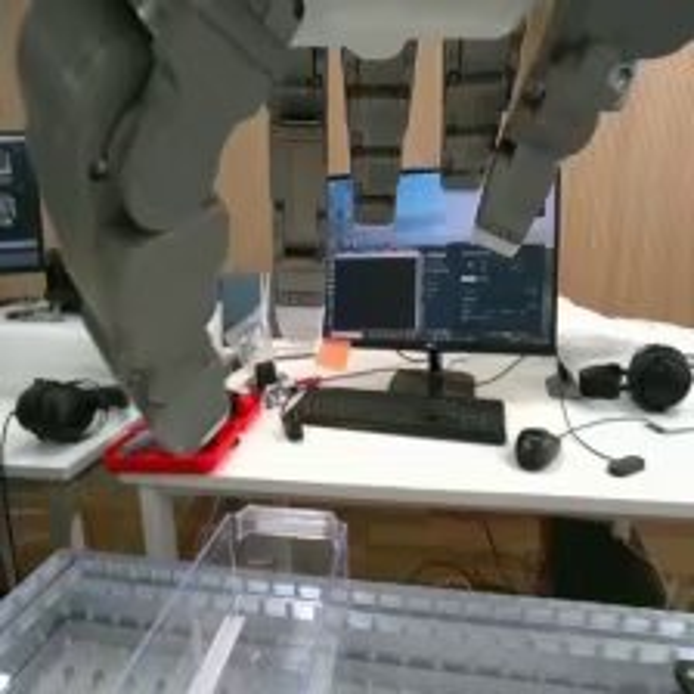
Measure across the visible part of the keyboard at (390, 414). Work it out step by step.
True span ≈ 41.6 cm
Opposite edges: (298, 407), (502, 423)
Span in pixels = sqrt((502 - 298)^2 + (423 - 407)^2) = 205 px
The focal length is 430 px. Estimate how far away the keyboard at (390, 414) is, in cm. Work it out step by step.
Depth = focal length * true span / span in pixels = 430 * 41.6 / 205 = 87.3 cm
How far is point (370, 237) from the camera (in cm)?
103.6
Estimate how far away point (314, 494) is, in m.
0.682
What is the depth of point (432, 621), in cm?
34.7
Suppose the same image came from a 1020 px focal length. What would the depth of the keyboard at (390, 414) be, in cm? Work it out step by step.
Depth = focal length * true span / span in pixels = 1020 * 41.6 / 205 = 207.0 cm
